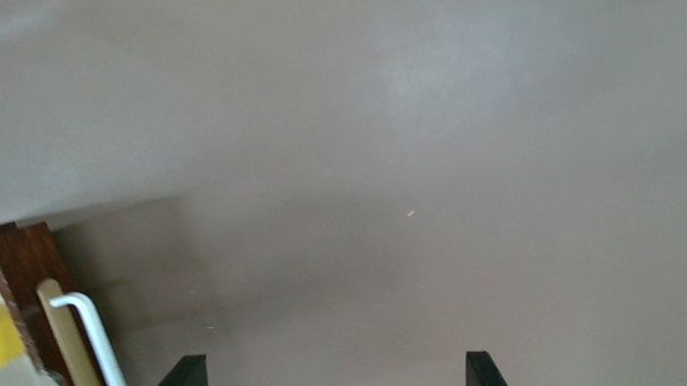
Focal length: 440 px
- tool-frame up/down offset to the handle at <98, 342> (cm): 11.9 down
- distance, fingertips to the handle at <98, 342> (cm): 40.1
